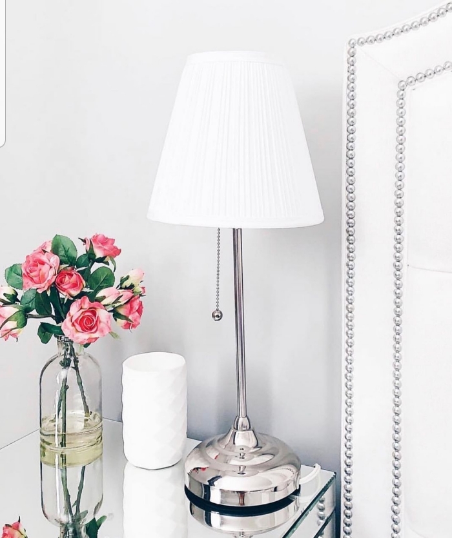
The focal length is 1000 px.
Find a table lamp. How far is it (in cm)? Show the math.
Pixel: (238, 190)
Edge pixels: (232, 51), (241, 513)
Span in the image = √((241 - 232)² + (513 - 51)²) = 462 px
Actual span ≈ 50.5 cm
Depth = focal length × actual span / span in the image = 1000 × 50.5 / 462 = 109.3 cm
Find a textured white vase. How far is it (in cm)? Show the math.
Pixel: (155, 409)
Edge pixels: (154, 468), (155, 353)
Span in the image = √((155 - 154)² + (468 - 353)²) = 115 px
Actual span ≈ 14.9 cm
Depth = focal length × actual span / span in the image = 1000 × 14.9 / 115 = 129.6 cm
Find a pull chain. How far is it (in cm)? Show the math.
Pixel: (217, 309)
Edge pixels: (217, 320), (218, 228)
Span in the image = √((218 - 217)² + (320 - 228)²) = 92 px
Actual span ≈ 11.7 cm
Depth = focal length × actual span / span in the image = 1000 × 11.7 / 92 = 127.2 cm
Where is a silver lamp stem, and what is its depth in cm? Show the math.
Pixel: (240, 335)
Edge pixels: (236, 228), (242, 429)
Span in the image = √((242 - 236)² + (429 - 228)²) = 201 px
Actual span ≈ 24.4 cm
Depth = focal length × actual span / span in the image = 1000 × 24.4 / 201 = 121.4 cm
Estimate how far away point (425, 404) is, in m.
1.156
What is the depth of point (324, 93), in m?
1.266
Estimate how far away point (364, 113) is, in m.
1.181
